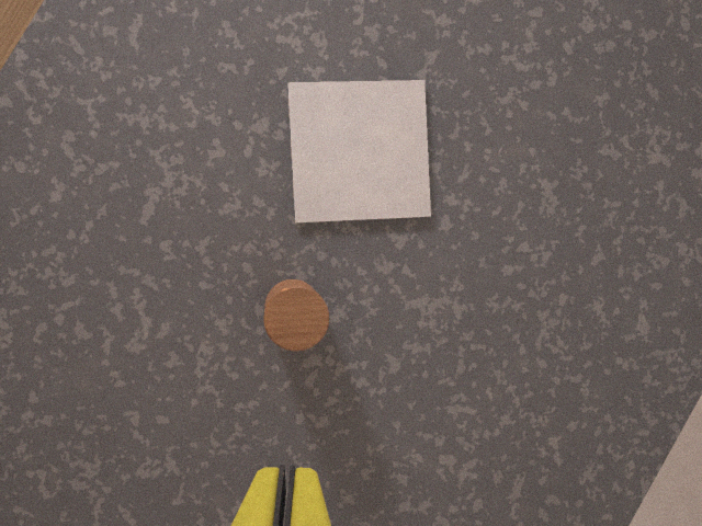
fingertips to the cylinder under 400 mm?
Answer:
Yes
With a tolerance of 39 mm, is the gripper pointed at the tile?
Answer:
No
In this image, is point (123, 145) less than 700 mm from the tips of the fingers?
Answer:
Yes
